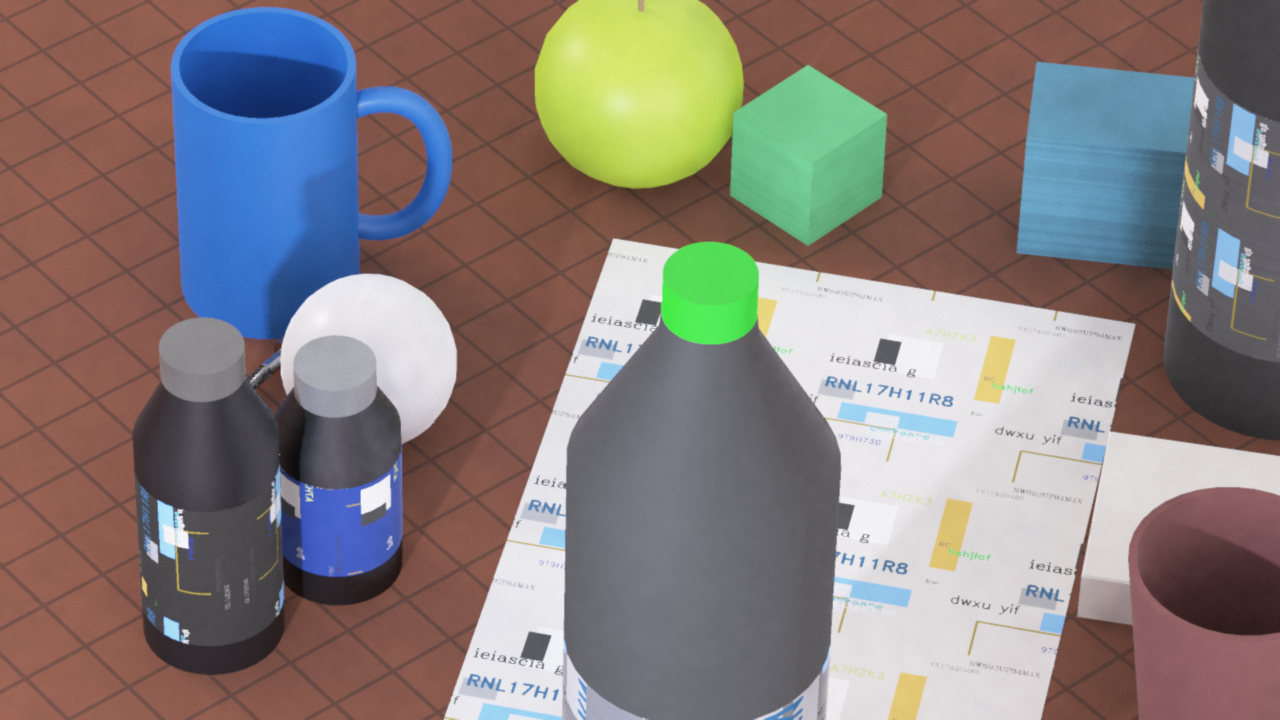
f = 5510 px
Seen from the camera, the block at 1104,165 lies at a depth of 2.15 m.
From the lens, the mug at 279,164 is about 2.08 m away.
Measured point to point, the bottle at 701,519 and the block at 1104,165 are 0.48 m apart.
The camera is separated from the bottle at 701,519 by 1.72 m.
